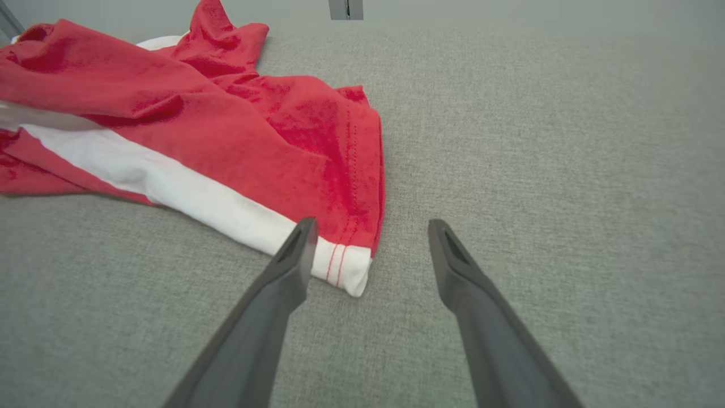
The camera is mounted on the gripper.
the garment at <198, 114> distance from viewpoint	171 millimetres.
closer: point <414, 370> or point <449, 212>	Point <414, 370>.
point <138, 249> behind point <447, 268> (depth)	66 millimetres.
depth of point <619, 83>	215 millimetres.
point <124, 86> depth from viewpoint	184 millimetres.
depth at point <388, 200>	152 millimetres.
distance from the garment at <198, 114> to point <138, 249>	86 millimetres.
